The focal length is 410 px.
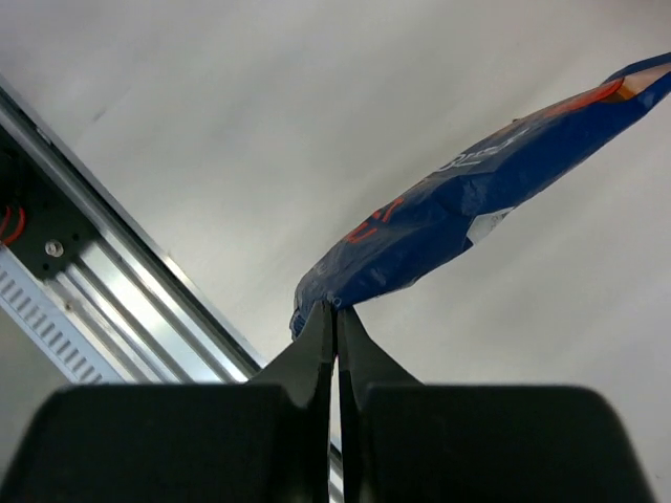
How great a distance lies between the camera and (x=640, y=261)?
0.353 metres

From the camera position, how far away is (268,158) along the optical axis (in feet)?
1.201

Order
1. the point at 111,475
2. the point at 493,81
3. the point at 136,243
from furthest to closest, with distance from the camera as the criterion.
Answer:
the point at 136,243
the point at 493,81
the point at 111,475

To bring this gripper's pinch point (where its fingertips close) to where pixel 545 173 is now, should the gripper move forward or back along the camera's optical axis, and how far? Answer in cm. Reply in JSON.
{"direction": "back", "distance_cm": 3.0}

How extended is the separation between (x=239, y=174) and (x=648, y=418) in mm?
422

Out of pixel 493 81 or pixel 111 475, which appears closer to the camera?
pixel 111 475

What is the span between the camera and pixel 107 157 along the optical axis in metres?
0.374

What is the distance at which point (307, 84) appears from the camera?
0.362 m

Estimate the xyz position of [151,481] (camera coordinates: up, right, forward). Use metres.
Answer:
(-0.016, -0.014, 0.029)

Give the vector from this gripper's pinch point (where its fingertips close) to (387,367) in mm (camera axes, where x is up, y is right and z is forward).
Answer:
(-4, 12, -63)

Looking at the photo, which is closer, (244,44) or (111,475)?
(111,475)

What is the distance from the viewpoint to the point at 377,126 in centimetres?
36.0

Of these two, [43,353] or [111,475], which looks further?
[43,353]

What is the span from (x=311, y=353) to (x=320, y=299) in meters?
0.052

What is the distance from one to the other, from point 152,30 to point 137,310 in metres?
0.255

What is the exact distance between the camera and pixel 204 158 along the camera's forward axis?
36.9cm

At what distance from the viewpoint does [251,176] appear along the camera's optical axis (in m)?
0.368

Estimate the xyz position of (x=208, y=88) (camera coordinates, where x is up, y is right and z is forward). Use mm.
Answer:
(150, -118, 366)

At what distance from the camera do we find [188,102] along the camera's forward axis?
36.8cm

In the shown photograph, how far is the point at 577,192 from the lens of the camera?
35.3cm

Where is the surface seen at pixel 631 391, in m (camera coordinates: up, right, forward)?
(-0.119, 0.257, 0.357)

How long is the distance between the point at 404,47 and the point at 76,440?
38.7cm

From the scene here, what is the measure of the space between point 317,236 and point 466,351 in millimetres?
167

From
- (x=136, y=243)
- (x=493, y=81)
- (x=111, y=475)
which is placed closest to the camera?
(x=111, y=475)

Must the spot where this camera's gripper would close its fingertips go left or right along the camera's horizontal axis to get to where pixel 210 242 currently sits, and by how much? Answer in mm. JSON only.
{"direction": "left", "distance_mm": 116}

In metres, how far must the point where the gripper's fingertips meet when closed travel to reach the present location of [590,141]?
0.095

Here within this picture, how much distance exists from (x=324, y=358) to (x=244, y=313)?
294 millimetres
